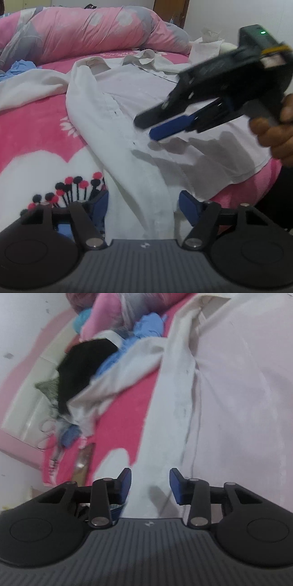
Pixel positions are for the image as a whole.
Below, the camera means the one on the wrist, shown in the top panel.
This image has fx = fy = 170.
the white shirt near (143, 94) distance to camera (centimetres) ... 34.2
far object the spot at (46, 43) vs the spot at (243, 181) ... spot at (46, 43)
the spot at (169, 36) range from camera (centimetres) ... 86.6
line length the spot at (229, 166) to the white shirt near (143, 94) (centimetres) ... 22.3
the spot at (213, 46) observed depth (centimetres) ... 51.5
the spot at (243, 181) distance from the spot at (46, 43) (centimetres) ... 70.6
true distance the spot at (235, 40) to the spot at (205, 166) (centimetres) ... 167.3
